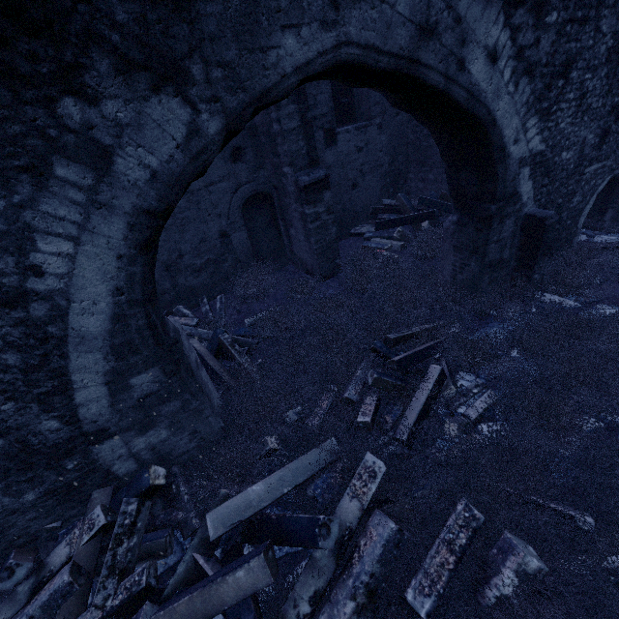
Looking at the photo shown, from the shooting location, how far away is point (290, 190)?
6.25 meters

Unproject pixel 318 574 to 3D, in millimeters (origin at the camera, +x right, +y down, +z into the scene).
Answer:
(74, 2134, 2488)

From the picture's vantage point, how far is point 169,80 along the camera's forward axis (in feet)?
6.79

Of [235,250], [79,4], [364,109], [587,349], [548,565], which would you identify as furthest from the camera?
[364,109]

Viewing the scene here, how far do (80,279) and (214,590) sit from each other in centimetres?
259

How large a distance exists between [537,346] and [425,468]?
2.24 metres

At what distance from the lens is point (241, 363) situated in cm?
471

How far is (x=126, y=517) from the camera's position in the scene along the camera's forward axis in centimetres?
294

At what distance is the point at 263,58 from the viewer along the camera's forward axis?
2.26 m

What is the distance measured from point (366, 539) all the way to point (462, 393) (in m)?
2.17

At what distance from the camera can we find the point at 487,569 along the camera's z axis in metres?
2.36

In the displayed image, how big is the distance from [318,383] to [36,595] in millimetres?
3237

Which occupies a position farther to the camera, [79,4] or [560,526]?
[560,526]

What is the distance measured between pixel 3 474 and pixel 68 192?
2.53m

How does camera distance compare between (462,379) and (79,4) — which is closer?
(79,4)

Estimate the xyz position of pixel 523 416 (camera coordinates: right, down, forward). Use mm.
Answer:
(2336, 1165, 3375)

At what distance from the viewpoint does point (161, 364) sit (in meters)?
2.96

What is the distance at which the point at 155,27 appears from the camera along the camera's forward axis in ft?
6.26

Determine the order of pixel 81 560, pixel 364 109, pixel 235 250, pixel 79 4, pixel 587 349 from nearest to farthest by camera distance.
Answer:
pixel 79 4 → pixel 81 560 → pixel 587 349 → pixel 235 250 → pixel 364 109

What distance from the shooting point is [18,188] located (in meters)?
1.98

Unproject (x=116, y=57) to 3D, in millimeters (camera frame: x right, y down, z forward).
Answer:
(-1178, -1538, 1890)

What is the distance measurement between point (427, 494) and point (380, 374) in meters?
1.35
